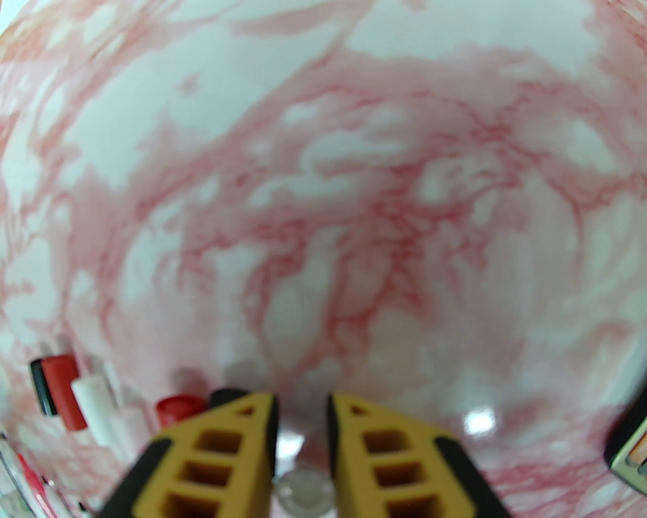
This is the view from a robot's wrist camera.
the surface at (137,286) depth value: 0.113 m
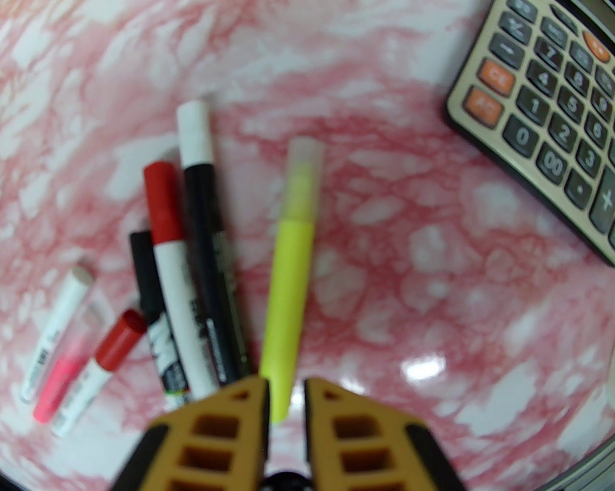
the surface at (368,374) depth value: 0.148 m
